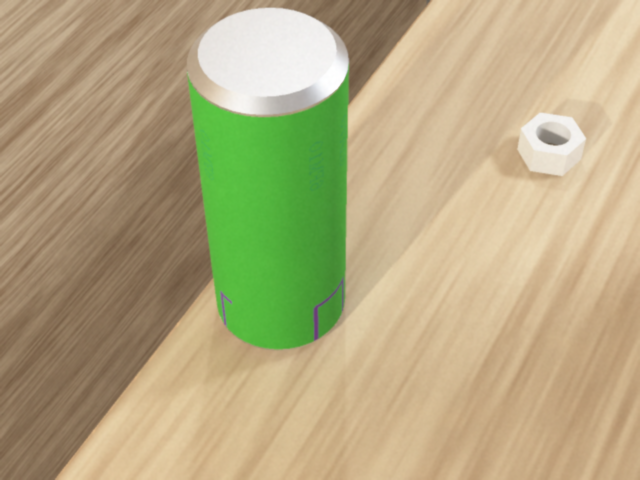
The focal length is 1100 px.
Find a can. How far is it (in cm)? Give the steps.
Pixel: (273, 172)
Endpoints: (201, 179), (346, 179)
Apparent size = 346 - 201 = 145 px
True size: about 5.1 cm
Depth = focal length * true size / apparent size = 1100 * 5.1 / 145 = 38.7 cm
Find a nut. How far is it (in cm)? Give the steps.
Pixel: (553, 134)
Endpoints: (519, 139), (582, 149)
Apparent size = sqrt((582 - 519)^2 + (149 - 139)^2) = 64 px
True size: about 2.9 cm
Depth = focal length * true size / apparent size = 1100 * 2.9 / 64 = 49.8 cm
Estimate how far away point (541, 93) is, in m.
0.54
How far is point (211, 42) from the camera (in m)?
0.36
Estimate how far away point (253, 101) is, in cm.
34.3
